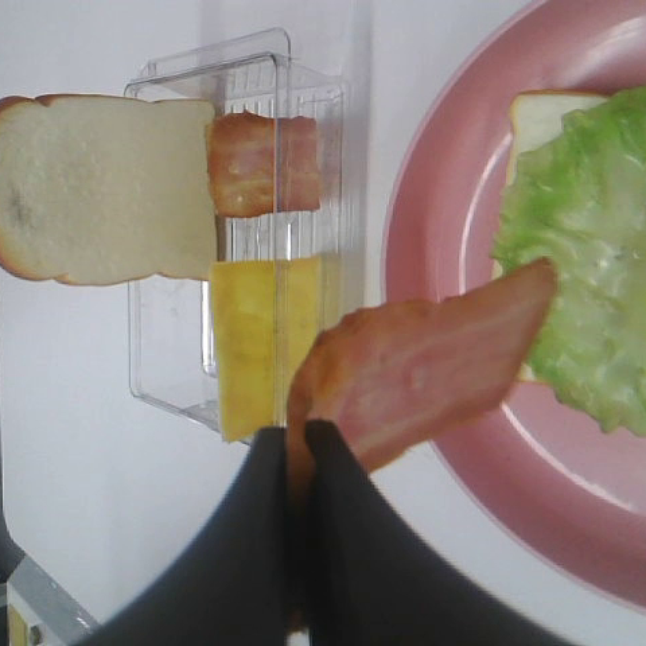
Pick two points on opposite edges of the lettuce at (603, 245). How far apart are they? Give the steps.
True size ≈ 10.8 cm
Edges: (603, 97), (603, 431)
Size in pixels = 431 − 97 = 334 px
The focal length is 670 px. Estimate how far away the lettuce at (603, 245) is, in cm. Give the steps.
Depth = focal length × true size ÷ size in pixels = 670 × 10.8 ÷ 334 = 21.7 cm
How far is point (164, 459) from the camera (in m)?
0.475
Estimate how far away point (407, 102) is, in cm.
30.6
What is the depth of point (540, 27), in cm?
23.7
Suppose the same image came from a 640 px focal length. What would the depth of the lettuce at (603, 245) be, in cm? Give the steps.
Depth = focal length × true size ÷ size in pixels = 640 × 10.8 ÷ 334 = 20.7 cm
